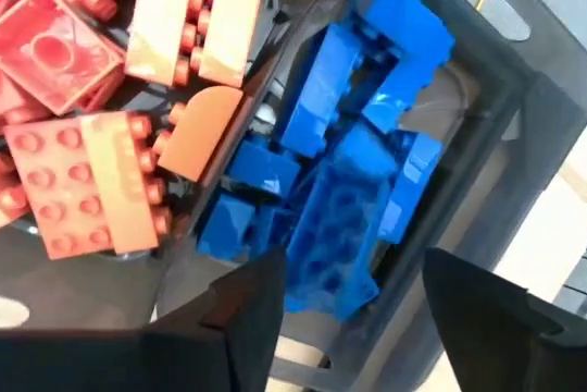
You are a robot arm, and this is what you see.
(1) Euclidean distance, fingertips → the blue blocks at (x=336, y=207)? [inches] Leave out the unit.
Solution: 3.0
